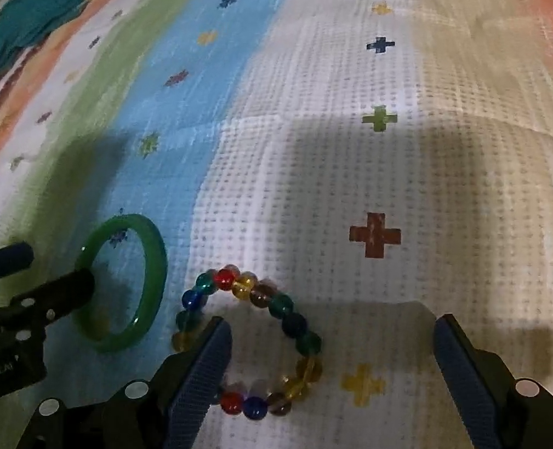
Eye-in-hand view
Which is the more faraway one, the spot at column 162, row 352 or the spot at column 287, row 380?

spot at column 162, row 352

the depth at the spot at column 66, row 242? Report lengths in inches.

7.6

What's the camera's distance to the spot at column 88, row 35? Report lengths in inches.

14.0

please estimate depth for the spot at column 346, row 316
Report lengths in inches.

4.7

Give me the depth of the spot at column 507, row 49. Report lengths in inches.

5.9

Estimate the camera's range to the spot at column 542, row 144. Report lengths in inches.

4.7

